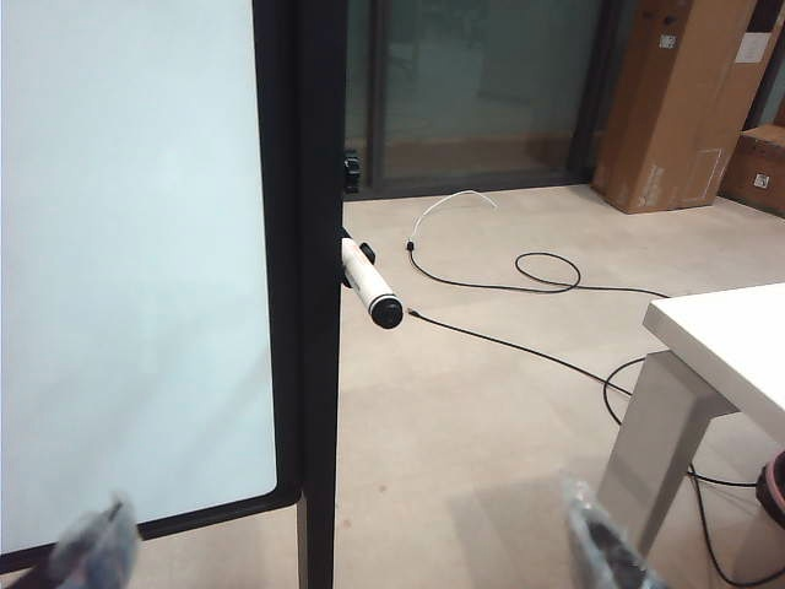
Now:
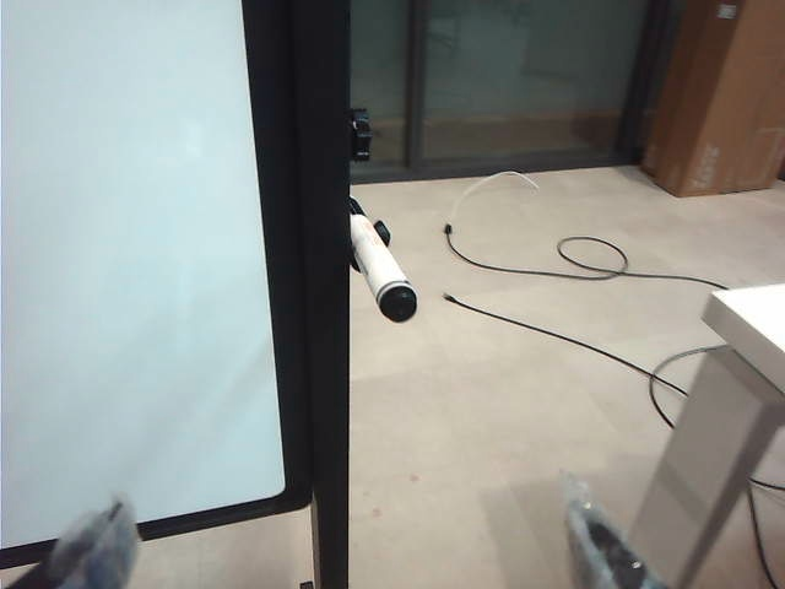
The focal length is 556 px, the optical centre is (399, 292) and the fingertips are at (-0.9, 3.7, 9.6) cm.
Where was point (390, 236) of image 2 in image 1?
[375, 255]
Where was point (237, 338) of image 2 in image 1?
[236, 350]
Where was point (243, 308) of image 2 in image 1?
[244, 323]
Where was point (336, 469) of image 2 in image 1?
[324, 467]
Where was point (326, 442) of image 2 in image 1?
[316, 442]
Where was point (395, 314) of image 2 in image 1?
[386, 322]
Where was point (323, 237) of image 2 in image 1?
[318, 258]
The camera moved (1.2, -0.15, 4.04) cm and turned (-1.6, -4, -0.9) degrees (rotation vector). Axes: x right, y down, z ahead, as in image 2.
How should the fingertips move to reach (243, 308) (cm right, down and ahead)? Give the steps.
Match in image 1: (244, 323)
Lens distortion: small
Corrected for the turn = (244, 323) rotated by (1.6, 4, 0.9) degrees = (285, 305)
Parallax in x = 285 - 243 = 42 px
Pixels from centre = 285 - 399 = -114 px
Depth = (focal length * move right - pixels from centre * move ahead) / parallax = (556 * 1.2 - (-114) * 4.04) / 42 = (667.2 - (-460.56)) / 42 = 1127.76 / 42 = 26.9 cm
Right of the camera = (x - centre x) * depth / focal length = (243 - 399) * 26.9 / 556 = -7.5 cm
Down from the camera = (y - centre y) * depth / focal length = (308 - 292) * 26.9 / 556 = 0.8 cm
Offset = (right, down, depth) - fingertips = (-7.5, 0.8, 26.9) - (-0.9, 3.7, 9.6) = (-6.6, -2.9, 17.3) cm
Between the fingers? no
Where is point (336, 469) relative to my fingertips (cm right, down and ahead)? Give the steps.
Match in image 1: (324, 467)
Lens distortion: small
Corrected for the turn = (324, 467) rotated by (1.6, 4, 0.9) degrees = (361, 448)
Parallax in x = 361 - 336 = 25 px
Pixels from centre = 361 - 399 = -38 px
Depth = (focal length * move right - pixels from centre * move ahead) / parallax = (556 * 1.2 - (-38) * 4.04) / 25 = (667.2 - (-153.52)) / 25 = 820.72 / 25 = 32.8 cm
Right of the camera = (x - centre x) * depth / focal length = (336 - 399) * 32.8 / 556 = -3.7 cm
Down from the camera = (y - centre y) * depth / focal length = (469 - 292) * 32.8 / 556 = 10.4 cm
Offset = (right, down, depth) - fingertips = (-3.7, 10.4, 32.8) - (-0.9, 3.7, 9.6) = (-2.8, 6.7, 23.2) cm
Between the fingers? no
